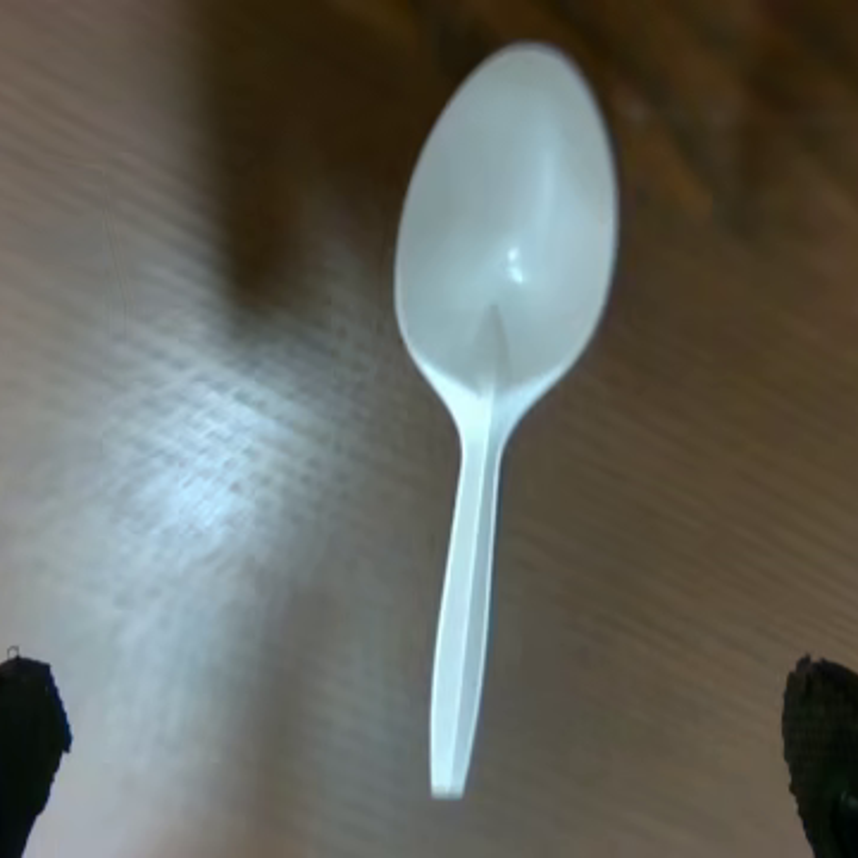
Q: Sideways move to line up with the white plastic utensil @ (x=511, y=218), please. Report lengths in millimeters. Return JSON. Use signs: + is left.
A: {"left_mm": -18}
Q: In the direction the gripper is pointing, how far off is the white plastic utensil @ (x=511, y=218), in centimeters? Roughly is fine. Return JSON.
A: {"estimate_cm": 6}
